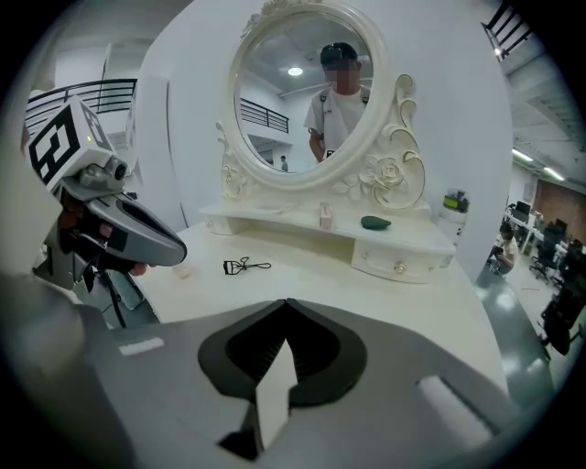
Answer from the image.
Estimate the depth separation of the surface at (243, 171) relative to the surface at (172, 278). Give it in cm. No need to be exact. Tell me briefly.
About 20 centimeters.
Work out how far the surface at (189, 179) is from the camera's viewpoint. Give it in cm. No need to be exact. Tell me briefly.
Looks like 75 centimeters.
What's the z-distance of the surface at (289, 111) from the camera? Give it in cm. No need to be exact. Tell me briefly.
Close to 450 centimeters.
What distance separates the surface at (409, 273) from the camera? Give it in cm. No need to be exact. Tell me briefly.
Around 20 centimeters.
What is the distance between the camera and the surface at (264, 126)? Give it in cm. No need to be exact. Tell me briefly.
426 centimeters or so.
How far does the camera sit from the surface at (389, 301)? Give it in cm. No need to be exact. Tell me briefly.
Close to 18 centimeters.
